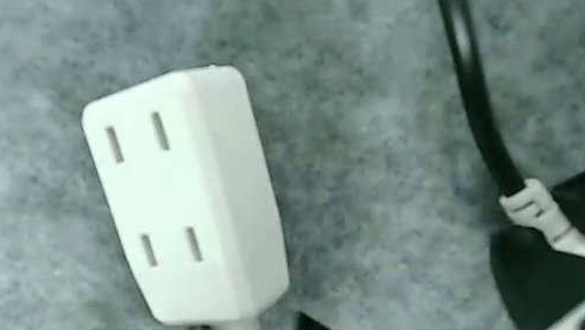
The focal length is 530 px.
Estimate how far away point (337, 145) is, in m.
0.123
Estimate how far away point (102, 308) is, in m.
0.128
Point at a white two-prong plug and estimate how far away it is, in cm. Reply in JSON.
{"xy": [174, 140], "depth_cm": 10.0}
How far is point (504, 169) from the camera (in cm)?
12.0
